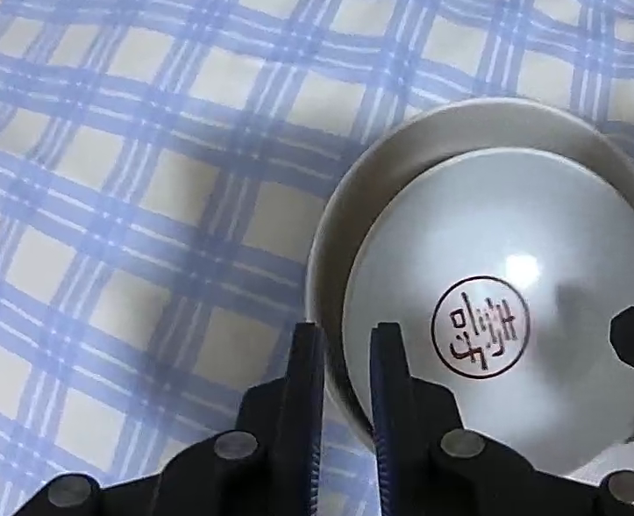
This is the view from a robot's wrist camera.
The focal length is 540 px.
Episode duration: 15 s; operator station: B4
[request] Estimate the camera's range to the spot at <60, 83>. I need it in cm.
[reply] 25.5 cm
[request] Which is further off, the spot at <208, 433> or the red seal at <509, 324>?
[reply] the spot at <208, 433>
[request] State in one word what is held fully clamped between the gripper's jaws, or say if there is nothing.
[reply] Nothing
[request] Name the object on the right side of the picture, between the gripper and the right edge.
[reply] It is a pale, shiny round dish or lid sitting within a larger grey metal rim.
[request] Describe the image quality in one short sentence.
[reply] The image is slightly soft and low in resolution, but the main objects are clear.
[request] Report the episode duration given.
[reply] The episode duration is 15 s.
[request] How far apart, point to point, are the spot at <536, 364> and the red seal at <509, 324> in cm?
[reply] 1.5 cm
